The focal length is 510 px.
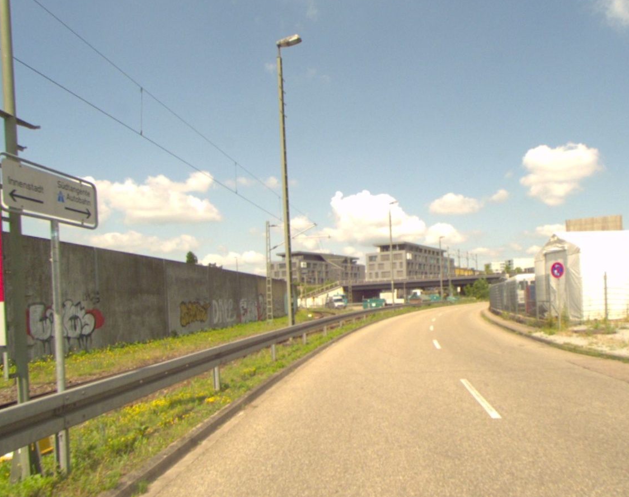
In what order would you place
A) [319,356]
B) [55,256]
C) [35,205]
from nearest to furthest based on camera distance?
[35,205] → [319,356] → [55,256]

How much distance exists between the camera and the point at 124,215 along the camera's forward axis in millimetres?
5727

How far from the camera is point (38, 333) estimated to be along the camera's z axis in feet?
56.0

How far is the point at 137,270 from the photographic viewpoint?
23.7m

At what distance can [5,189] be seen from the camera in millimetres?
4221

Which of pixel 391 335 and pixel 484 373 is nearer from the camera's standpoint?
pixel 484 373

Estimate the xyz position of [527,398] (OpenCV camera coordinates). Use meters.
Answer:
(3.47, 2.42, 7.70)

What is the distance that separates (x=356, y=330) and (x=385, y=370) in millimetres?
12578

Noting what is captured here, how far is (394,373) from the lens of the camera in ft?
35.6

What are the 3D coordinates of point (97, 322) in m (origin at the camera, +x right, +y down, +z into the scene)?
(-8.10, 2.91, 20.26)

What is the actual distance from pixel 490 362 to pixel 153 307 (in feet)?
56.8

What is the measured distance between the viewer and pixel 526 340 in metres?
17.8

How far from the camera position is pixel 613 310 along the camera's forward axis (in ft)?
61.7

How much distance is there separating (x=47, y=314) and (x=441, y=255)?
62460mm

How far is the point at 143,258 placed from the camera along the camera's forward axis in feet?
79.4

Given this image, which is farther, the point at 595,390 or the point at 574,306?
the point at 574,306

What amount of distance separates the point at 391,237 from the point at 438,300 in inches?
1032

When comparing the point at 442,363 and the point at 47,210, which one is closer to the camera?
the point at 47,210

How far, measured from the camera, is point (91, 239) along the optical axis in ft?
15.5

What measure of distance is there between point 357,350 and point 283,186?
5972mm

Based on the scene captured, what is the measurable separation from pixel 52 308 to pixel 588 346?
1705cm

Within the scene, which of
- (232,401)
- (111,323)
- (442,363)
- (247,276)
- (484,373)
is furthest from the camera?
(247,276)

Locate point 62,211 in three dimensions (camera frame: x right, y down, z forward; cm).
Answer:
(-212, -28, 470)
